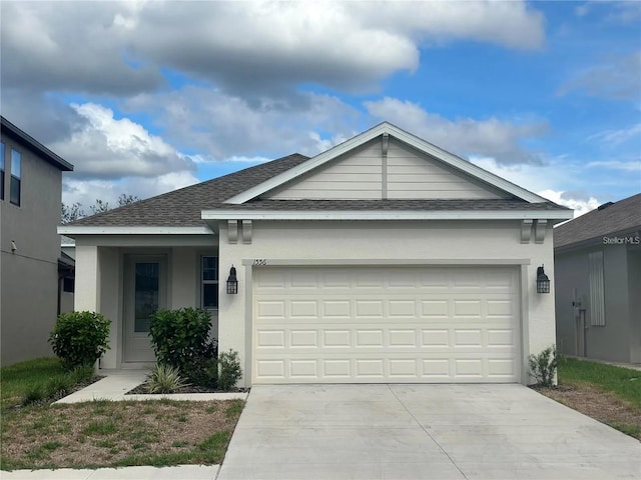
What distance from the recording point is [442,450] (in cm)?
743

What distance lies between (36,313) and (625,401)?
15.3 meters

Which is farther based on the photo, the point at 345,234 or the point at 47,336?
the point at 47,336

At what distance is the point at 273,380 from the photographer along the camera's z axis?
11625mm

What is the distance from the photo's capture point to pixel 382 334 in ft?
38.4

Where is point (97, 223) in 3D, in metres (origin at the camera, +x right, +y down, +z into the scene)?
(-4.66, -0.35, 13.81)

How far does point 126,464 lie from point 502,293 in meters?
7.36

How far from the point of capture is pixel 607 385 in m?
11.8

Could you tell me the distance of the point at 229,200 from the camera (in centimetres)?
1185

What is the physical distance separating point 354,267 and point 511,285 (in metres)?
2.83

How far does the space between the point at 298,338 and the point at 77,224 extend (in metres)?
5.47

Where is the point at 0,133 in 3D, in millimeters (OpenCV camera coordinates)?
(-7675, -2558, 15852)

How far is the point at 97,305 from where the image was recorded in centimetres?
1368

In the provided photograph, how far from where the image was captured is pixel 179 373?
1166cm

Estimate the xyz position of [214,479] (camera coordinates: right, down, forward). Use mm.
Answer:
(-1033, 2345, 6461)

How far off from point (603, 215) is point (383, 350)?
11503mm

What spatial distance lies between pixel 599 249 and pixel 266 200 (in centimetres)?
952

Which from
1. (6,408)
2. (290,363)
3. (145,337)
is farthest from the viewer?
(145,337)

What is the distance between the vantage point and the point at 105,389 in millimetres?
11336

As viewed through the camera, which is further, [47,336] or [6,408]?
[47,336]

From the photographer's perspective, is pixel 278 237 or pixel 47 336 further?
pixel 47 336

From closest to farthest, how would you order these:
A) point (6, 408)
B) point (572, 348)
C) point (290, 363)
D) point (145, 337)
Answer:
point (6, 408), point (290, 363), point (145, 337), point (572, 348)

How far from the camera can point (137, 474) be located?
21.7 feet
